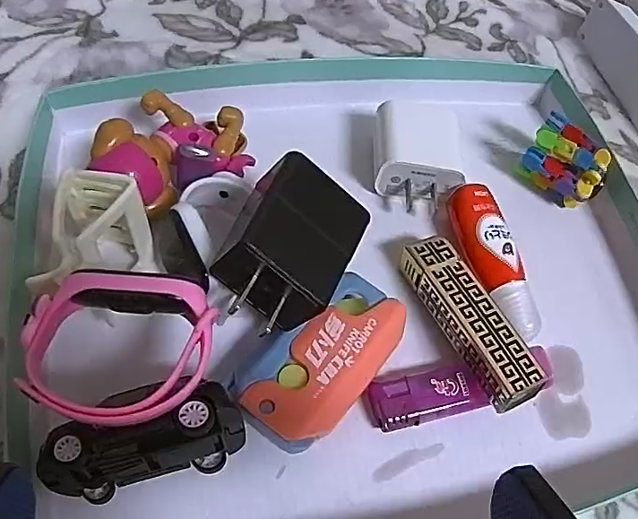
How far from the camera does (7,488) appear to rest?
83mm

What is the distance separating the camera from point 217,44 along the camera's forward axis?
1.027 ft

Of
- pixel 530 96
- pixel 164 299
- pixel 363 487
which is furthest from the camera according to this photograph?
pixel 530 96

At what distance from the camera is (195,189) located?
8.57 inches

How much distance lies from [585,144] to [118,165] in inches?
8.80

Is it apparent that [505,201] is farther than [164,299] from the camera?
Yes

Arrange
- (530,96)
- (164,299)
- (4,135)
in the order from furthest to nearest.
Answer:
(530,96)
(4,135)
(164,299)

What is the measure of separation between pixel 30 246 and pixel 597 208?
28.6cm

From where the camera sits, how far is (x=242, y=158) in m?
0.246

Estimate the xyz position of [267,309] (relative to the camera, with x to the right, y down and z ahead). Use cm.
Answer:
(-1.8, 1.8, 19.5)

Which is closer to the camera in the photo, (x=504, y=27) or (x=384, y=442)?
(x=384, y=442)

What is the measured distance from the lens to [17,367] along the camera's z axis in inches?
7.46

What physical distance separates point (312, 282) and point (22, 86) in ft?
0.745

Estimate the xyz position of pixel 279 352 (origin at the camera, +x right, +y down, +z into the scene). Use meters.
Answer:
(-0.014, 0.033, 0.194)

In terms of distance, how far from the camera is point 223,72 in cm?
26.2

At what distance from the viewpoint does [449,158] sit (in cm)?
24.6

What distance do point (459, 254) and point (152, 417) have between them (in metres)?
0.156

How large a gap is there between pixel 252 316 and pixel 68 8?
0.263 meters

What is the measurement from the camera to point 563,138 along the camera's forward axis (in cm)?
25.2

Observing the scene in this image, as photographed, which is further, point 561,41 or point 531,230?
point 561,41

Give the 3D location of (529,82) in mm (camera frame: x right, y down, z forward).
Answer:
(128, -107, 304)

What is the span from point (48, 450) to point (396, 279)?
0.157m

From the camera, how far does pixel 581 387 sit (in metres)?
0.224
